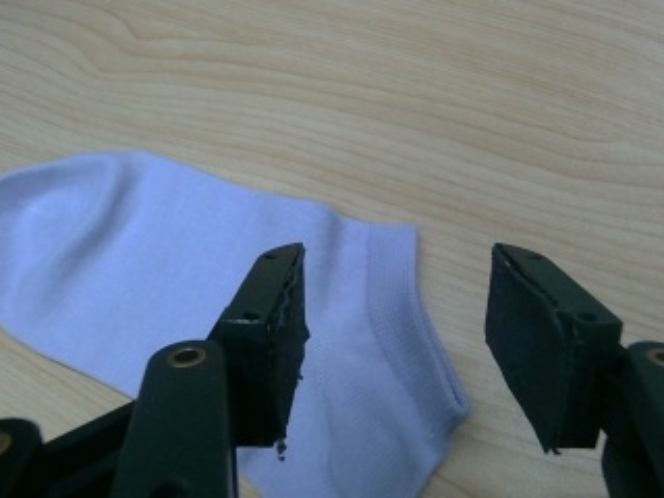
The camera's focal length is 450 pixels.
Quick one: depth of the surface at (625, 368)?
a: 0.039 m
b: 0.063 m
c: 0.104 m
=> b
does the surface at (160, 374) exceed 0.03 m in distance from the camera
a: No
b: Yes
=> b
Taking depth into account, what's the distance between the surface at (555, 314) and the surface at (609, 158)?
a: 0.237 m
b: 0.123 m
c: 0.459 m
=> b
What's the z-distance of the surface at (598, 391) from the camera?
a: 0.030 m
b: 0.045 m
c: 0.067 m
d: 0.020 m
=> c
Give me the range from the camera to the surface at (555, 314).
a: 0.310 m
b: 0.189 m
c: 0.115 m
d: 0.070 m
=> d
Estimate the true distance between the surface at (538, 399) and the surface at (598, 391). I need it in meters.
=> 0.012 m
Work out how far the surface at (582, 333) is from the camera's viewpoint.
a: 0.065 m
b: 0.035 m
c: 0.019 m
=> a
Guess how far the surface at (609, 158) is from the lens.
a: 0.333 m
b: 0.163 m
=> b
